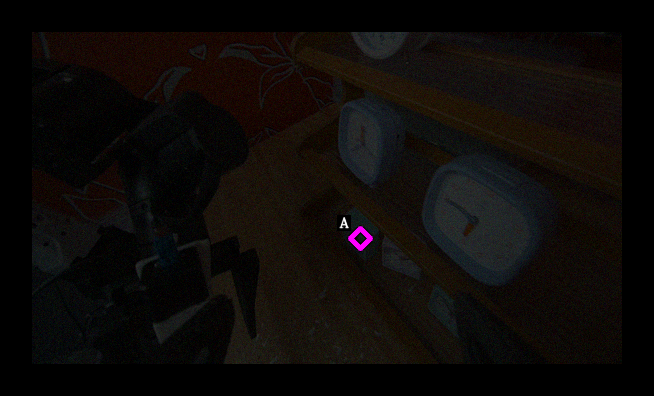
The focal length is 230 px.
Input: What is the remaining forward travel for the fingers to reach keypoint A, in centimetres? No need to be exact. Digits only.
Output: 22
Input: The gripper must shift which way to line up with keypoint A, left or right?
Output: right
